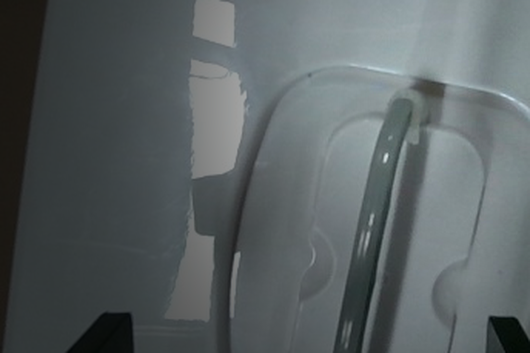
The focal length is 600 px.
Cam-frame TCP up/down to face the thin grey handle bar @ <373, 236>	up
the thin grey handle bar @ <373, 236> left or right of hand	right
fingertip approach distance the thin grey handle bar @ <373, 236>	34 mm
